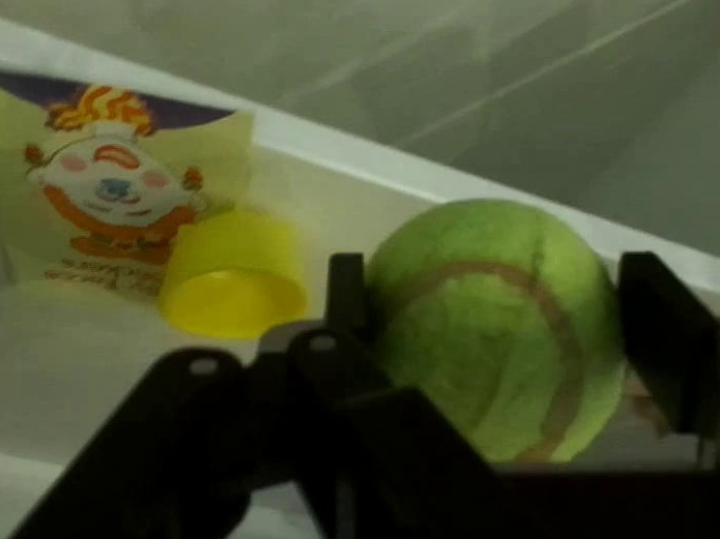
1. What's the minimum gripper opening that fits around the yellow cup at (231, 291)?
5.2 centimetres
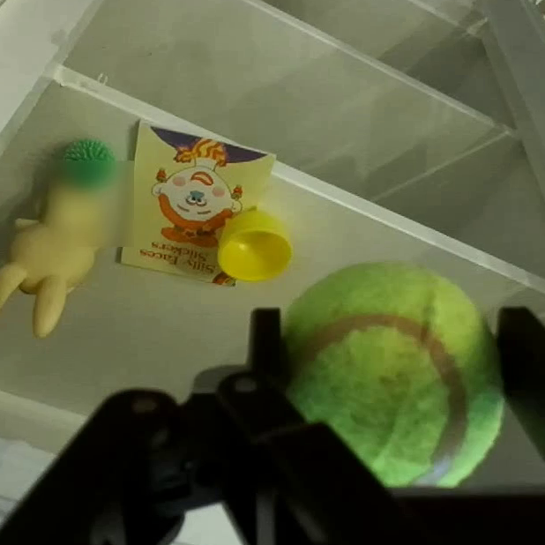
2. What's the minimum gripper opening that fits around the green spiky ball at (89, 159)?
3.7 centimetres
